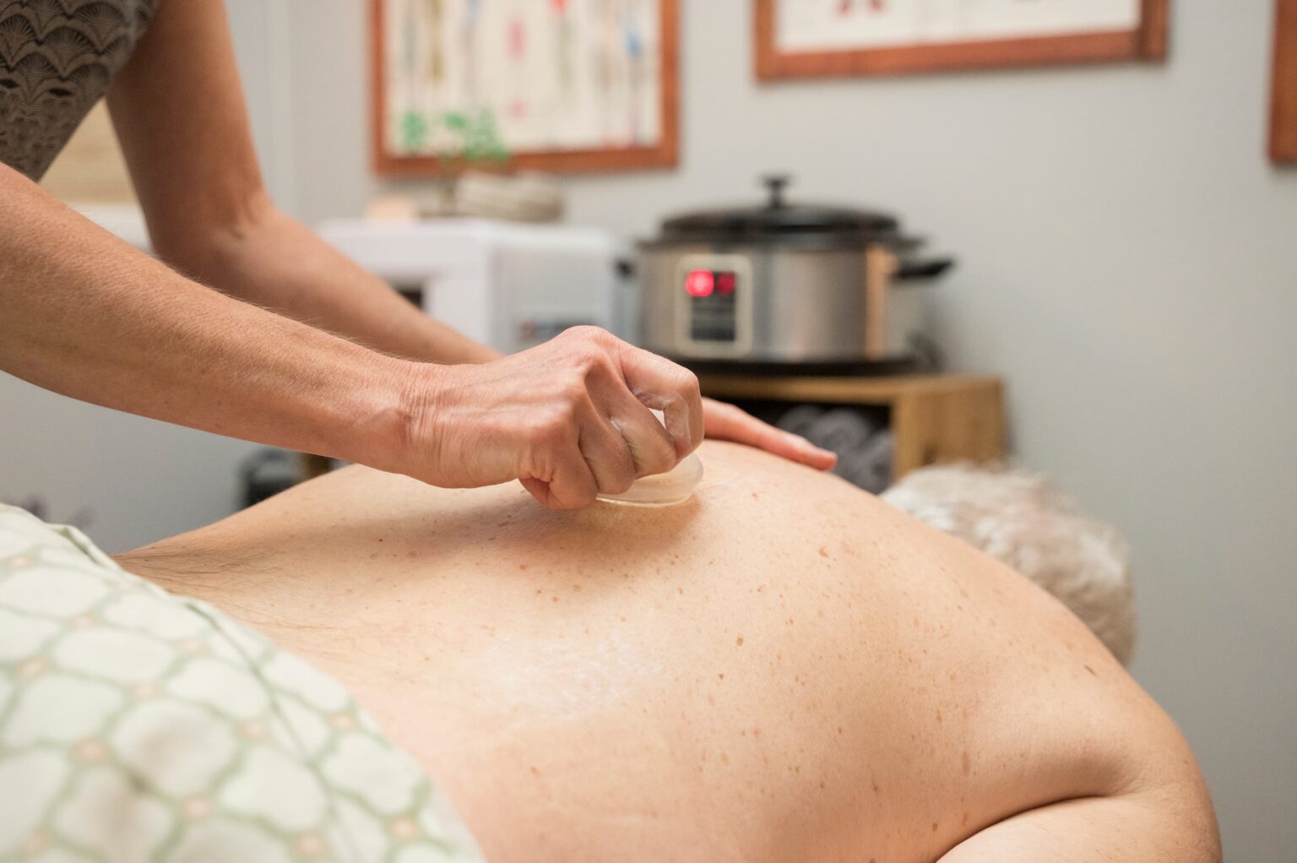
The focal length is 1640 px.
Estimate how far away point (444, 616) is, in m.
0.942
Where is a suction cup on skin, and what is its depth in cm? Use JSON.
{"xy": [663, 485], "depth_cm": 101.7}
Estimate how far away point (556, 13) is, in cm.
245.4
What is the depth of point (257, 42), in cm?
267.3
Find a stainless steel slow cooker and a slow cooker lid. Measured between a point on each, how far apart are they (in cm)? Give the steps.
Stainless steel slow cooker: at (784, 287), depth ≈ 195.5 cm
Slow cooker lid: at (781, 219), depth ≈ 195.1 cm
Difference in the image plane ≈ 8.0 cm
Depth difference = 195.5 - 195.1 = 0.4 cm
Straight-line distance = √(difference in the image plane² + depth difference²) = √(8.0² + 0.4²) = 8.0 cm
